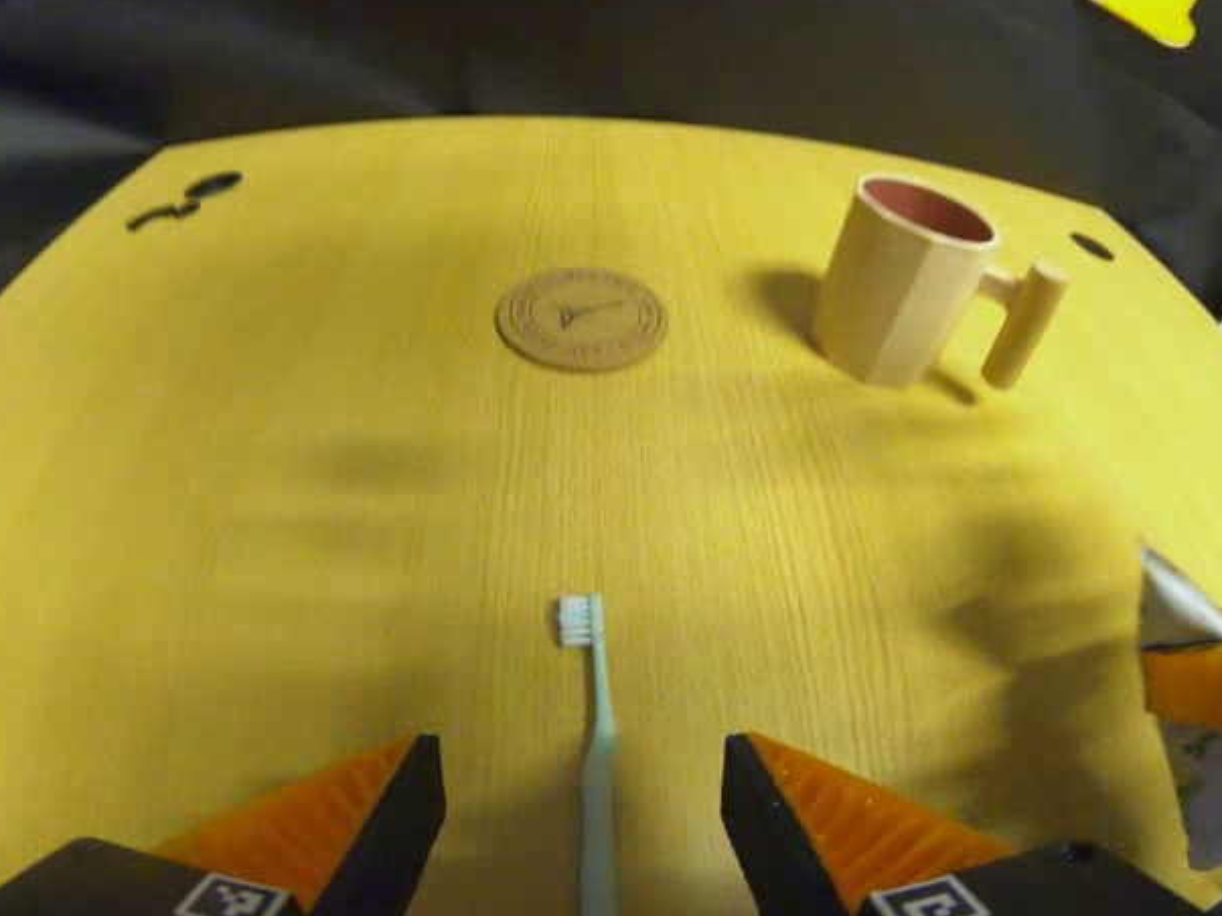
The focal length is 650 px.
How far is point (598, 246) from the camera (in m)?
0.40
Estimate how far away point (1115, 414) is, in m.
0.33
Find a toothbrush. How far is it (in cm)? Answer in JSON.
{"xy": [596, 811], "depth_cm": 17.5}
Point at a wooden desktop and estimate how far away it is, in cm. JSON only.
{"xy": [205, 527], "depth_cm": 23.9}
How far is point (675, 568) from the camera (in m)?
0.24
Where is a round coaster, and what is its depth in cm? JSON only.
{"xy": [582, 319], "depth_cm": 34.5}
